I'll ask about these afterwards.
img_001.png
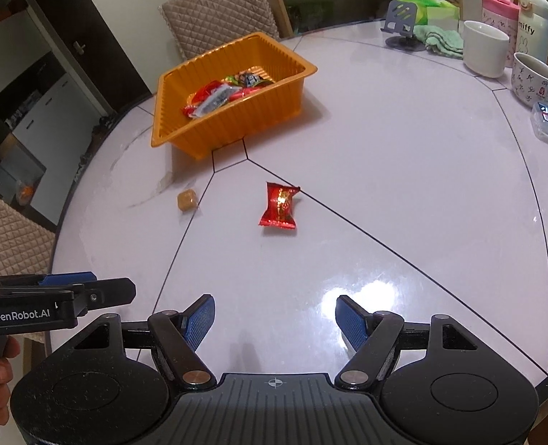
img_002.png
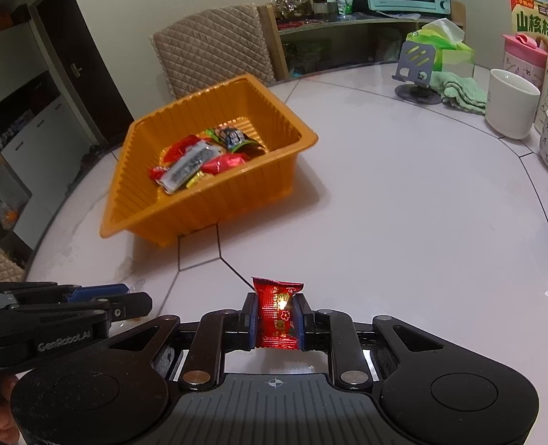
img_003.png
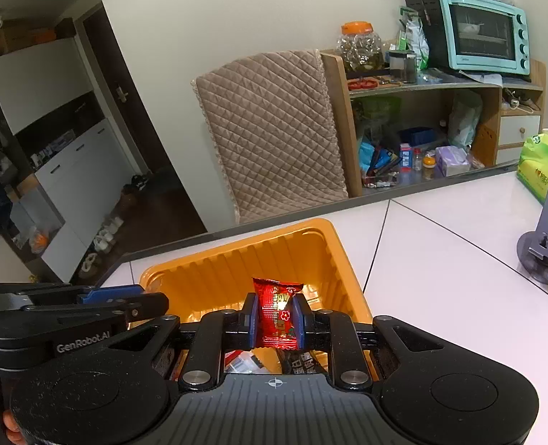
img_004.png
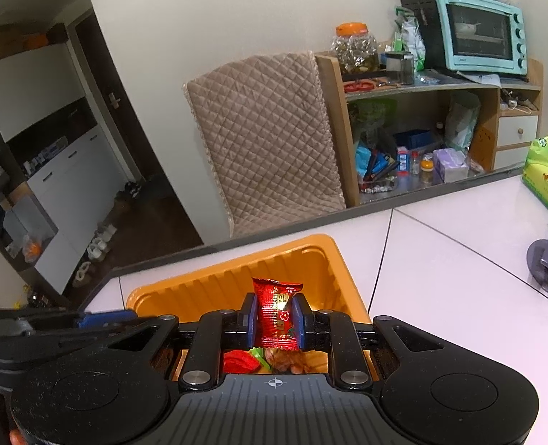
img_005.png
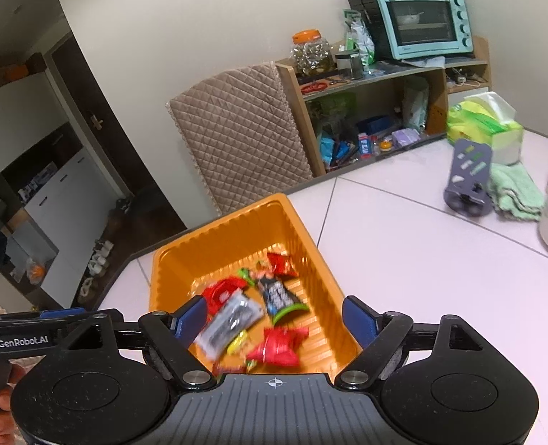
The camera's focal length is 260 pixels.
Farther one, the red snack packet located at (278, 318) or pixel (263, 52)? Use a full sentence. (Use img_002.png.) Of the red snack packet located at (278, 318) and pixel (263, 52), the one with the larger depth is pixel (263, 52).
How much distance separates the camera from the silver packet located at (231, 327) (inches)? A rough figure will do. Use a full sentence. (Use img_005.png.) The camera sees the silver packet located at (231, 327) at a depth of 12 in.
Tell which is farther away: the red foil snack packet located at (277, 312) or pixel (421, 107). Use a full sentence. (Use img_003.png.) Of the red foil snack packet located at (277, 312) and pixel (421, 107), the more remote from the camera is pixel (421, 107).
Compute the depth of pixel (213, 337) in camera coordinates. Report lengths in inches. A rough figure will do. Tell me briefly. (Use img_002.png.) The depth of pixel (213, 337) is 3 in.
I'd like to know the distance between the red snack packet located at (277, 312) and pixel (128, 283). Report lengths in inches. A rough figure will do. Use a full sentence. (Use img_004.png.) The red snack packet located at (277, 312) and pixel (128, 283) are 13 in apart.
